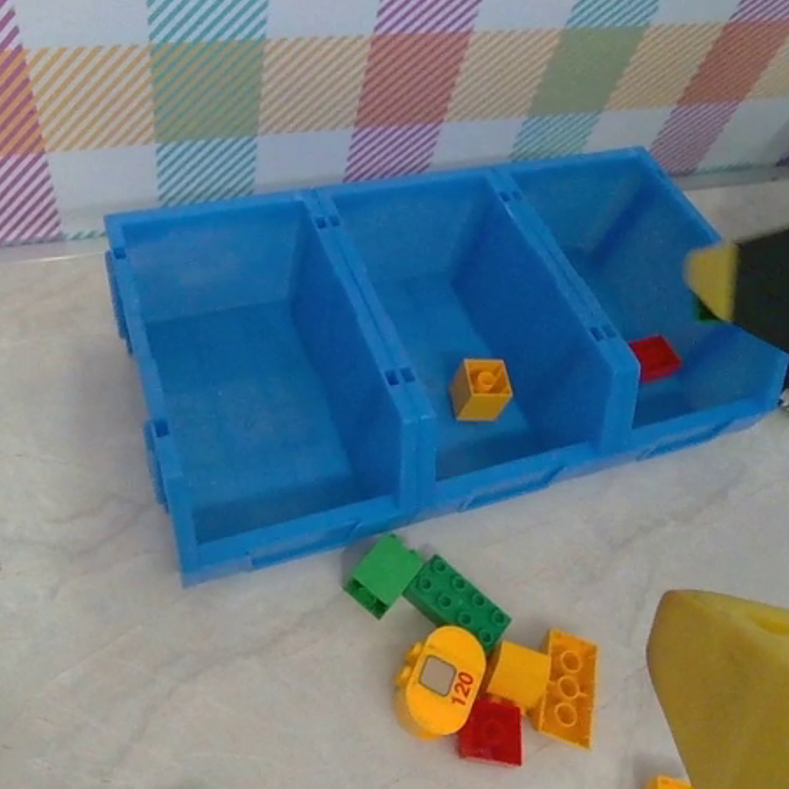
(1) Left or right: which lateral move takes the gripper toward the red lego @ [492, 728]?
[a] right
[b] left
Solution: a
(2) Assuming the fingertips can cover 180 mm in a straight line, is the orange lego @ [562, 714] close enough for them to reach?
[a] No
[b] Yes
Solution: a
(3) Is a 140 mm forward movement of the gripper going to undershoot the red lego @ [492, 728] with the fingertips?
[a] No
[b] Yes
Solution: b
